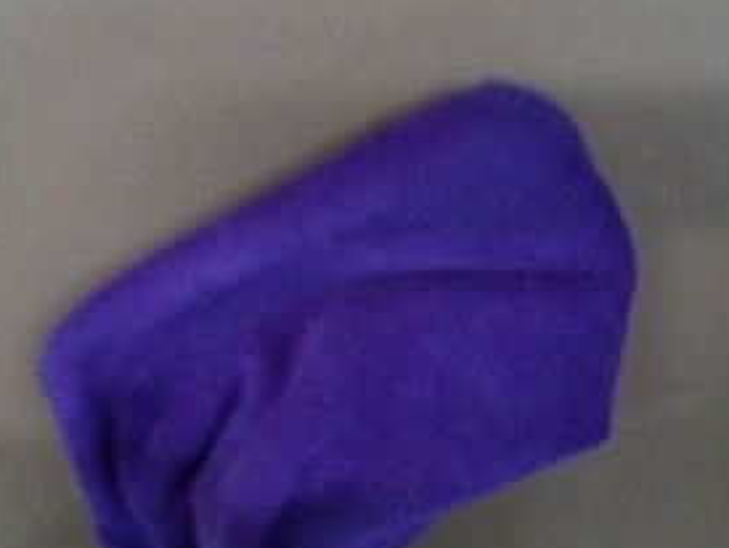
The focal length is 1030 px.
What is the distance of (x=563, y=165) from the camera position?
0.197 m

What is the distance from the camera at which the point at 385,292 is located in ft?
0.626

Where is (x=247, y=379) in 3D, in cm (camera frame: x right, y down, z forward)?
(-2.2, 2.0, 19.2)

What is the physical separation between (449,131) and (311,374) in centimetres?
5.2

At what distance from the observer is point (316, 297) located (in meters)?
0.193

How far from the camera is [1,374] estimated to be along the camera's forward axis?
0.221 m

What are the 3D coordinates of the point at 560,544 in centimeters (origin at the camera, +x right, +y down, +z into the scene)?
(4.4, 6.2, 24.5)

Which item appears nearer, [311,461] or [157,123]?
[311,461]

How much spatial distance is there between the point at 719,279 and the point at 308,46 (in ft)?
0.332

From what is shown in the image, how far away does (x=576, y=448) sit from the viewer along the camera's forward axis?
19.7 centimetres

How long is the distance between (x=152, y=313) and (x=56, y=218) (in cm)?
3.5

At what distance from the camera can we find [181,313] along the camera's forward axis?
195 mm

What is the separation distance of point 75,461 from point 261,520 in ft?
0.145

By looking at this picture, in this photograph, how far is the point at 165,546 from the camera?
0.648 ft

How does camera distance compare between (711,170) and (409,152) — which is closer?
(409,152)

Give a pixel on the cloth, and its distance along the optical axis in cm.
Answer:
(345, 467), 18.7 cm

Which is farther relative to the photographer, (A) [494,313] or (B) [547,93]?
(B) [547,93]

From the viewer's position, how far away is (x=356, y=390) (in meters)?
0.187
